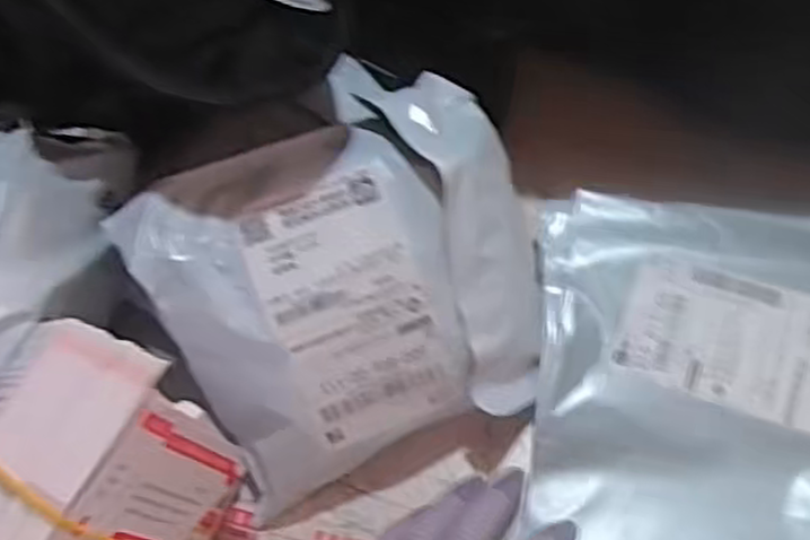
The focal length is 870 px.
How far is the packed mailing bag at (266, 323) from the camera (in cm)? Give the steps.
Edges: (236, 154), (395, 445)
Actual span ≈ 16.3 cm
Apparent span = √((395 − 236)² + (445 − 154)²) = 332 px
Depth = focal length × actual span / apparent span = 870 × 16.3 / 332 = 42.7 cm
